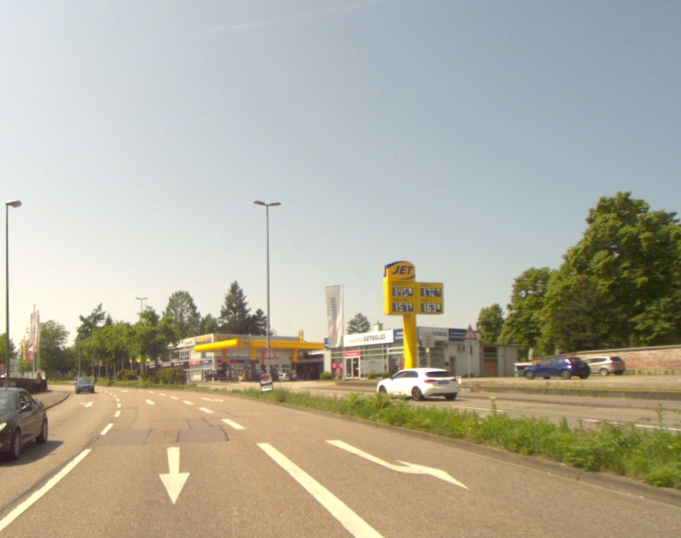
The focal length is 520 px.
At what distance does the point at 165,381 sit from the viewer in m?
46.8

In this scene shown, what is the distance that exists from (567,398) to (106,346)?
194 feet

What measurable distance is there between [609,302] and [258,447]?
174ft

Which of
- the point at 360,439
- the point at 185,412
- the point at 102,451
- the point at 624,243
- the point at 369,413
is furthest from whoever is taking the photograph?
the point at 624,243

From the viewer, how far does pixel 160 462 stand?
877cm

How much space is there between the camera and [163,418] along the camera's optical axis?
1760 centimetres

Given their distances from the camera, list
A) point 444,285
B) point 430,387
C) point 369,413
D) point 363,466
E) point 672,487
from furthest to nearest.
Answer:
1. point 444,285
2. point 430,387
3. point 369,413
4. point 363,466
5. point 672,487

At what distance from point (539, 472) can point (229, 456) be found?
5133mm

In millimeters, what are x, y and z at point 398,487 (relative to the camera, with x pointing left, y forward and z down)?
(-788, 7372, 3033)

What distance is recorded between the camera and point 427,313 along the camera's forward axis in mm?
37349

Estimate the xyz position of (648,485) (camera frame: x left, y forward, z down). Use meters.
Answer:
(-3.37, 6.75, 2.52)

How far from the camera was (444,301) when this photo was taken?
38.0 m

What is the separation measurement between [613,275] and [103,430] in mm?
58356

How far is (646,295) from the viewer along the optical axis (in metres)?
61.7

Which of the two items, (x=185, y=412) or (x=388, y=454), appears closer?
(x=388, y=454)

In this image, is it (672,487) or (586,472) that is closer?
(672,487)

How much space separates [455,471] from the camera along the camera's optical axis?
28.6 feet

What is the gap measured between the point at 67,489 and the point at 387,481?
4.77 metres

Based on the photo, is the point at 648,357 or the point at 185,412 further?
the point at 648,357

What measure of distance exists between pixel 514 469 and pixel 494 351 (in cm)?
6722

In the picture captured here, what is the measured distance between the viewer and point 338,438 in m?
12.4

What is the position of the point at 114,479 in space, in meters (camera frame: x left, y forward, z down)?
(3.52, 7.30, 3.26)

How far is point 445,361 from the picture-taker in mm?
51993
